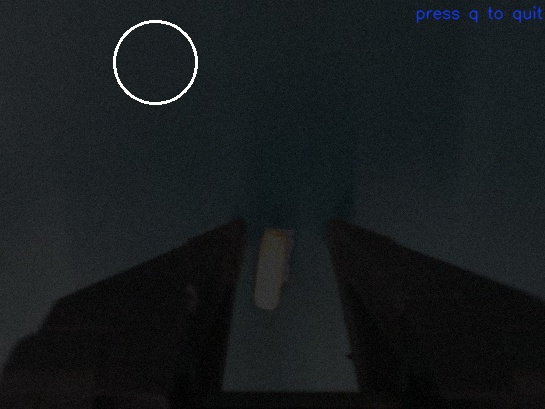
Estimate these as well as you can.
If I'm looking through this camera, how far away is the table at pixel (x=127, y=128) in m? 0.16
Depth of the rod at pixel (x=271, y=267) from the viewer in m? 0.17
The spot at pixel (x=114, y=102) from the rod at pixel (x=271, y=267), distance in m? 0.07
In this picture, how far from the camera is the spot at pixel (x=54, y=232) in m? 0.17
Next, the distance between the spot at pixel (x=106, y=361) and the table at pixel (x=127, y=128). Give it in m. 0.09
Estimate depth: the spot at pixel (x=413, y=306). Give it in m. 0.09
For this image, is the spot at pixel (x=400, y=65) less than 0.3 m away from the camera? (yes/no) Yes
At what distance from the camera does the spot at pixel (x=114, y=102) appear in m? 0.16
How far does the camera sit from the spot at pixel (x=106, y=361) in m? 0.08
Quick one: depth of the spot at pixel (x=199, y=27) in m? 0.15
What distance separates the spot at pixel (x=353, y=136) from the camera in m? 0.16
